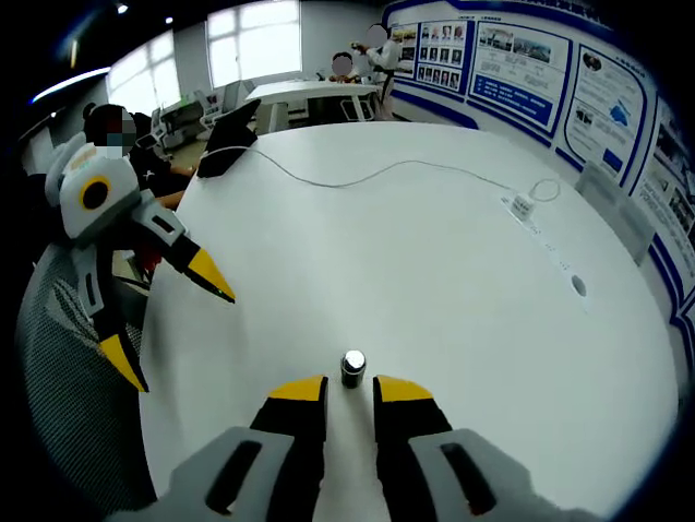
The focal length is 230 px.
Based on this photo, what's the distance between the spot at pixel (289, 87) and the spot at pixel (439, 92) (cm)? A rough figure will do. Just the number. 196
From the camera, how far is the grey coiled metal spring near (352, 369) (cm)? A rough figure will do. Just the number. 12
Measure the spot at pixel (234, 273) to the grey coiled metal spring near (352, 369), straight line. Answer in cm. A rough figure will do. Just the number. 18
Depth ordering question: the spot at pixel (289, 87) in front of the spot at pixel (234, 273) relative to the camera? no
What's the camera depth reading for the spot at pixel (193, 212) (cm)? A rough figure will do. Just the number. 32
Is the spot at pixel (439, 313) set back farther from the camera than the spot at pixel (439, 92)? no
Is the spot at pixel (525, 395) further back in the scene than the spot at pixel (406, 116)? no
